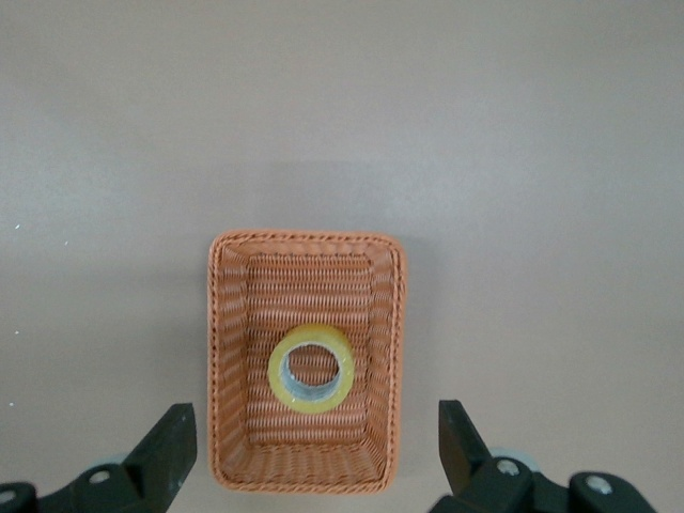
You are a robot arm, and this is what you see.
distance between the basket at pixel (230, 362) and the tape at pixel (312, 367): 11.3 cm
the tape at pixel (312, 367) camera depth: 58.3 cm
depth of the basket at pixel (230, 362): 55.0 cm
depth of the surface at (501, 373): 58.4 cm
est. distance the surface at (501, 373) to the surface at (611, 171): 31.6 cm
